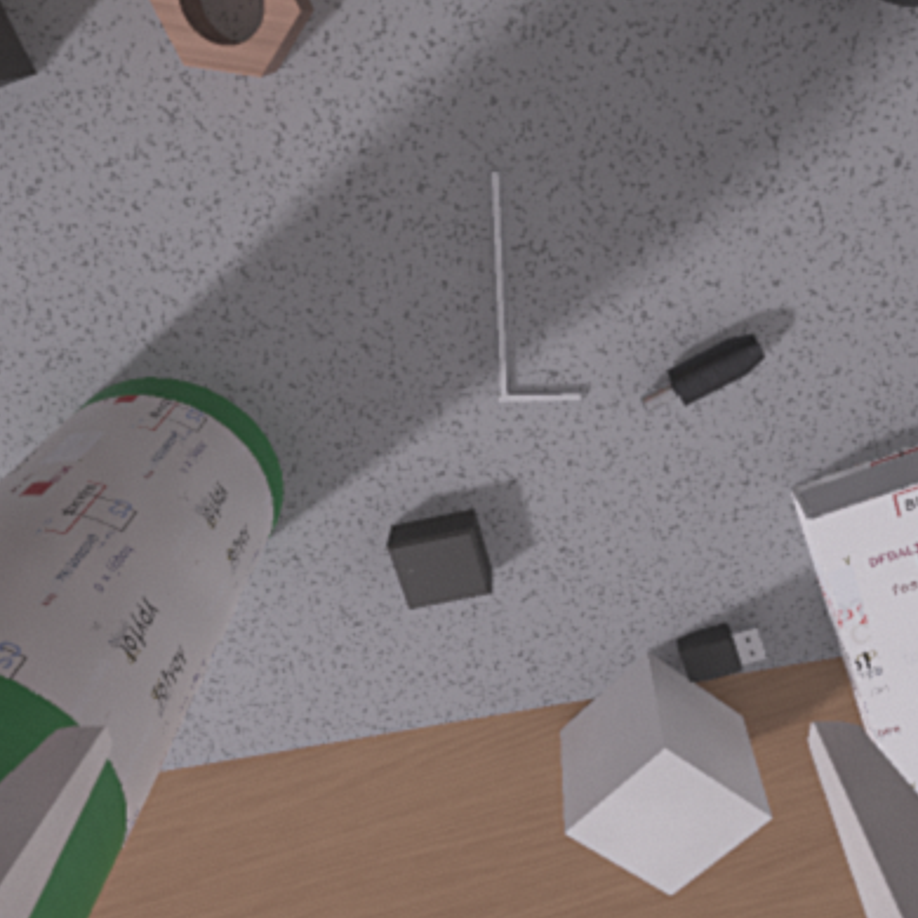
Measured at the fingertips, my distance to the plug at pixel <719, 650> is 196 mm.
The fingertips will meet the nut at pixel <187, 5> after a gripper-frame move of 72 mm left, 97 mm up and 148 mm forward.
The approach-axis offset between the TCP and the hex key at pixel <502, 307> is 157 mm.
The distance between the lens and the bottle at pixel <27, 655> is 173 mm.
In the tool frame, the plug at pixel <707, 373> is offset from the fingertips by 63 mm right, 2 mm up and 148 mm forward.
Looking at the point at <71, 22> and the cube at pixel <660, 775>, the one closer to the robot's fingers is the cube at pixel <660, 775>.
